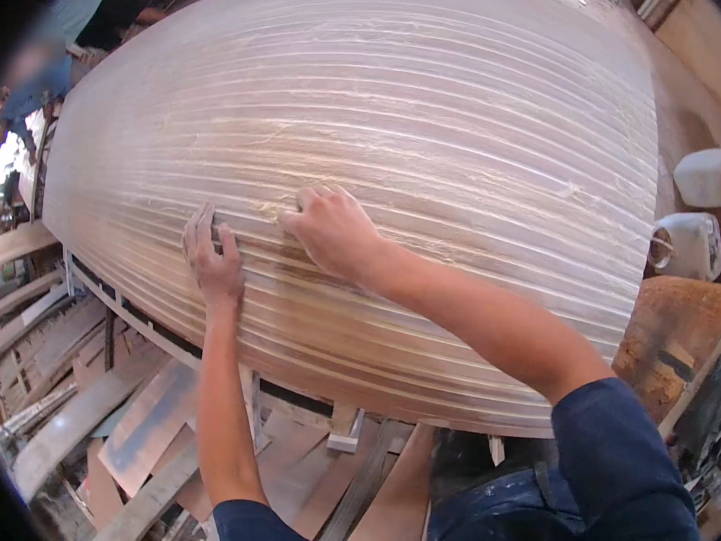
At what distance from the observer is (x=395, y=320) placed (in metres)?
0.343

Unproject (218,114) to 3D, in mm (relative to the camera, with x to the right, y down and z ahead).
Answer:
(-235, -249, 354)

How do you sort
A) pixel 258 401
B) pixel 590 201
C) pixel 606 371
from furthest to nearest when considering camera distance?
pixel 258 401
pixel 590 201
pixel 606 371

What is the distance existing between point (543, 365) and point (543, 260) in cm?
14.6

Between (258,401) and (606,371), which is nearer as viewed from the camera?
(606,371)

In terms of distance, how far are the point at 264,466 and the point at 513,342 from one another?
1333 millimetres

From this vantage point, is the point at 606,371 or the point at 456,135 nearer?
the point at 606,371

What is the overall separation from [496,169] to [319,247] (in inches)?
8.82

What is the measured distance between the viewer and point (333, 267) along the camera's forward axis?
276mm

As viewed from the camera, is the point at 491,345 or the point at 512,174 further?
the point at 512,174

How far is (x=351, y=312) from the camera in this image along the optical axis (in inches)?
13.98

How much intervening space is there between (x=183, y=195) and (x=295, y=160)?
0.224 m

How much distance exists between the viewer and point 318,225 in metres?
0.266

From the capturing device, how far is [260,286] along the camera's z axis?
1.243 feet

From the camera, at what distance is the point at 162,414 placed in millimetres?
1093

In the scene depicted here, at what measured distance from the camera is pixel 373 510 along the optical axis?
2.212ft

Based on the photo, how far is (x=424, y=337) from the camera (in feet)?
1.103

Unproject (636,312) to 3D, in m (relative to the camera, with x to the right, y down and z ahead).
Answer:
(0.905, 0.140, 0.560)

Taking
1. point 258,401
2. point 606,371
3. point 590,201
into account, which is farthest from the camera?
point 258,401

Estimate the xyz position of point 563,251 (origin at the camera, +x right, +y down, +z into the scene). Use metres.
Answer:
(0.251, -0.024, 0.278)

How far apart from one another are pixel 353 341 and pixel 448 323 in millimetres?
155

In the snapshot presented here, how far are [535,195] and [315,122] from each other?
29.3 cm

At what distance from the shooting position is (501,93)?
264mm
